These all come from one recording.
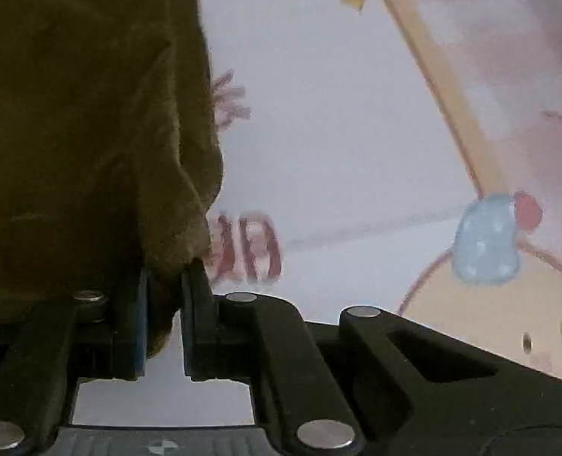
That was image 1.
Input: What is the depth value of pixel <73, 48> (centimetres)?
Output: It's roughly 17.9cm from the lens.
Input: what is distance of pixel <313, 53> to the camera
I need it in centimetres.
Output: 23.4cm.
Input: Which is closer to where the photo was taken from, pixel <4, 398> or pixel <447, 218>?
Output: I'd say pixel <4, 398>.
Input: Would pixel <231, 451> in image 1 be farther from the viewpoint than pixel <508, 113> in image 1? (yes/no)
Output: no
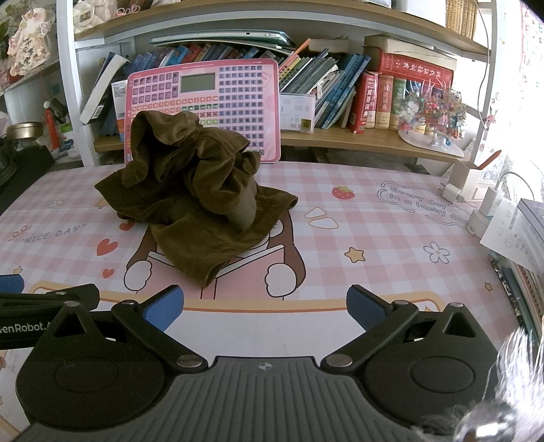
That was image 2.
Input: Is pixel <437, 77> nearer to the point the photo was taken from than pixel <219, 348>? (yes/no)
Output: no
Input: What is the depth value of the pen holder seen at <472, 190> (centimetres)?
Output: About 37.2cm from the camera.
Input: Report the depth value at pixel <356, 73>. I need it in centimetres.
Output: Depth: 42.9cm.
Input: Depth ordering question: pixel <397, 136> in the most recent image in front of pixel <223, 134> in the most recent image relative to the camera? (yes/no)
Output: no
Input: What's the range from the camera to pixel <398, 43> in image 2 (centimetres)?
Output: About 36.9cm from the camera.
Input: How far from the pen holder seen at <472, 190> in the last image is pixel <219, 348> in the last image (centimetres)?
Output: Around 51.5cm.
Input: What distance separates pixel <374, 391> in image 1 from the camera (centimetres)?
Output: Close to 7.8cm.
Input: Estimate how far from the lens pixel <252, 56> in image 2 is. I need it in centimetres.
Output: I'd estimate 42.8cm.
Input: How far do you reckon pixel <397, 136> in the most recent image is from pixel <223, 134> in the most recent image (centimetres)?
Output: That's roughly 45.2cm.
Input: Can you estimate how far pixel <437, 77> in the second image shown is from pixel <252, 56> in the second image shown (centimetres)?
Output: The distance is about 43.3cm.
